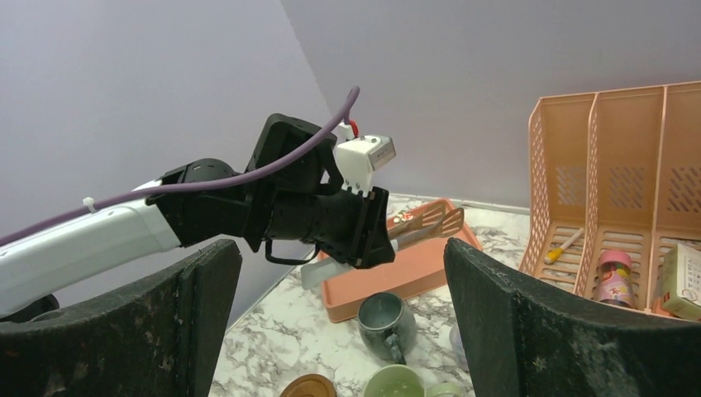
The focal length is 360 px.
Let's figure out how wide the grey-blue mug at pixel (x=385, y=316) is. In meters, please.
0.101 meters

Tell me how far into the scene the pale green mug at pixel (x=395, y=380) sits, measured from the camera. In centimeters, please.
50.2 centimeters

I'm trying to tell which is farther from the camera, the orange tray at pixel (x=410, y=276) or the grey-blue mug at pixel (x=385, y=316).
the orange tray

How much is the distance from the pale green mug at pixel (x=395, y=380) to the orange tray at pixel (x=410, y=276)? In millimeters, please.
256 millimeters

